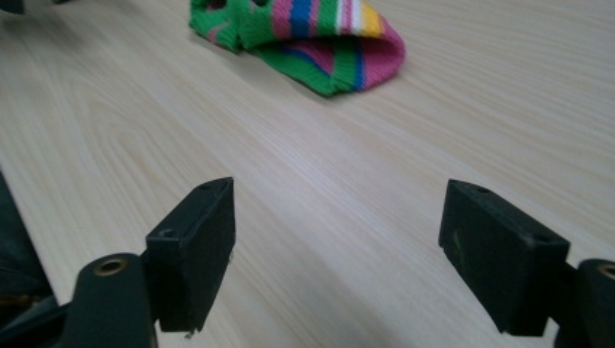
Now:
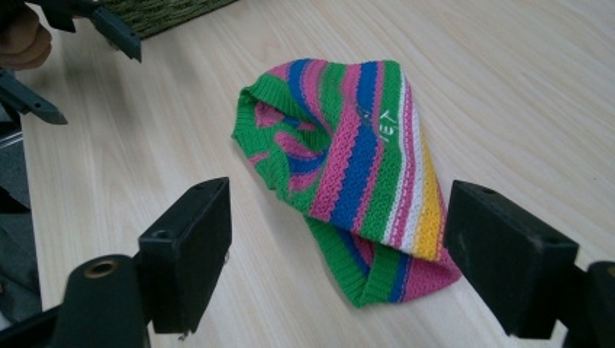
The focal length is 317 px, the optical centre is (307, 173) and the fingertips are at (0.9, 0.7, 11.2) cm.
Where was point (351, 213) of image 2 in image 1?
[306, 8]
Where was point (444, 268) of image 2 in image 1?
[390, 44]
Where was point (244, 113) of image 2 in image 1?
[196, 8]
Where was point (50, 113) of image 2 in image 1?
out of view
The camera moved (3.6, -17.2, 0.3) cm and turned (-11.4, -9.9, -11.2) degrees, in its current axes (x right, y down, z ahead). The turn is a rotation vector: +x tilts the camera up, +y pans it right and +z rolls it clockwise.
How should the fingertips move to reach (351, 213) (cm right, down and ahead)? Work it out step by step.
Same point in image 1: (306, 8)
Lens distortion: small
With the camera's turn undone = (306, 8) rotated by (11.4, 9.9, 11.2) degrees = (410, -79)
Shift in y = -79 - 213 = -292 px
Pixels from centre = -79 - 173 = -252 px
Depth = (focal length * move down - pixels from centre * move ahead) / shift = (317 * (-17.2) - (-252) * 0.3) / (-292) = (-5452.4 - (-75.6)) / (-292) = -5376.8 / (-292) = 18.4 cm
Right of the camera = (x - centre x) * depth / focal length = (351 - 307) * 18.4 / 317 = 2.6 cm
Down from the camera = (y - centre y) * depth / focal length = (213 - 173) * 18.4 / 317 = 2.3 cm
From the fingertips = (right, down, depth) - fingertips = (2.6, 2.3, 18.4) - (0.9, 0.7, 11.2) = (1.7, 1.6, 7.2) cm
If I closed now, would that point be between the fingertips? no
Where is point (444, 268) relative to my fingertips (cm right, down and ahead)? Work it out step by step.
Same point in image 1: (390, 44)
Lens distortion: small
With the camera's turn undone = (390, 44) rotated by (11.4, 9.9, 11.2) degrees = (501, -21)
Shift in y = -21 - 268 = -289 px
Pixels from centre = -21 - 173 = -194 px
Depth = (focal length * move down - pixels from centre * move ahead) / shift = (317 * (-17.2) - (-194) * 0.3) / (-289) = (-5452.4 - (-58.2)) / (-289) = -5394.2 / (-289) = 18.7 cm
Right of the camera ≈ 8.2 cm
Down from the camera ≈ 5.7 cm
From the fingertips = (right, down, depth) - fingertips = (8.2, 5.7, 18.7) - (0.9, 0.7, 11.2) = (7.3, 5.0, 7.5) cm
If I closed now, would that point be between the fingertips? no
